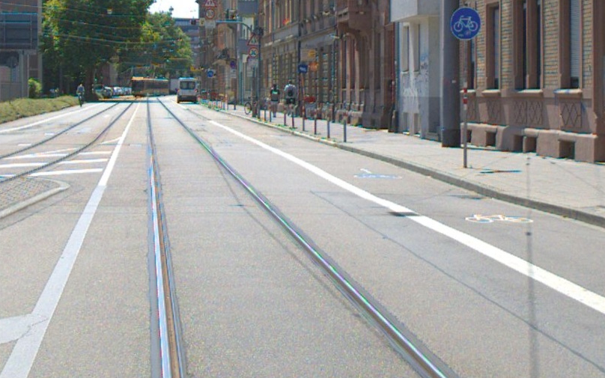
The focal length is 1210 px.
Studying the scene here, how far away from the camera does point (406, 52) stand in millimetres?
39227

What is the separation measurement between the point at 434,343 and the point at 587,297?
2.10 metres

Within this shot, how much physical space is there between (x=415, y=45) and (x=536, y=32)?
11.4 metres

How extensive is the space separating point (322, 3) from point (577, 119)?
34.1 m

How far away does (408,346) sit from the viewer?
735cm

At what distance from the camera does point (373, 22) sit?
4438cm

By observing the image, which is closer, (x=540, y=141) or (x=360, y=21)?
(x=540, y=141)

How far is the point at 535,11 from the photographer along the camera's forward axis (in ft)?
86.3

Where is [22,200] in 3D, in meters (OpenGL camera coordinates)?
(-3.76, -0.15, -16.22)

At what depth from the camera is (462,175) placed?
20743mm

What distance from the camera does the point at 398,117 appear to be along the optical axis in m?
39.9

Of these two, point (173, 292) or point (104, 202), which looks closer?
point (173, 292)

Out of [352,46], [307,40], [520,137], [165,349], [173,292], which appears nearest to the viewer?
[165,349]

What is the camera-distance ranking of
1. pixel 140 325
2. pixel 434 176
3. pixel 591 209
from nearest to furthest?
pixel 140 325 < pixel 591 209 < pixel 434 176

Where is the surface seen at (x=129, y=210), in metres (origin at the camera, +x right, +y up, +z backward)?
(-2.16, -0.26, -15.06)

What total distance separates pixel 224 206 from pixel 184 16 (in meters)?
50.2

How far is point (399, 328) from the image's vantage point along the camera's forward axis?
792 cm

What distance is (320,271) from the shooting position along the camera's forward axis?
10.2m

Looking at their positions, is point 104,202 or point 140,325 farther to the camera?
point 104,202

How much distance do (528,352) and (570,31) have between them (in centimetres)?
1804

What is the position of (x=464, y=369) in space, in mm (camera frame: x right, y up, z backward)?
(883, -934, -6732)

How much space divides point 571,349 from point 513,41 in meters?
20.7

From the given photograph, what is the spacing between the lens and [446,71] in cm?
2990
